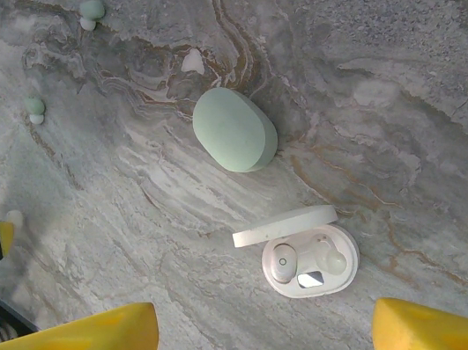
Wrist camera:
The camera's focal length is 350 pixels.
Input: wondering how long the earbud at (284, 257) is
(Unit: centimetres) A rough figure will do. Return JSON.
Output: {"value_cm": 2}
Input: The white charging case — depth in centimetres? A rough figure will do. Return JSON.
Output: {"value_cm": 19}
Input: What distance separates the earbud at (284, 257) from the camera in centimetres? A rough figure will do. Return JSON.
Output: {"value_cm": 20}
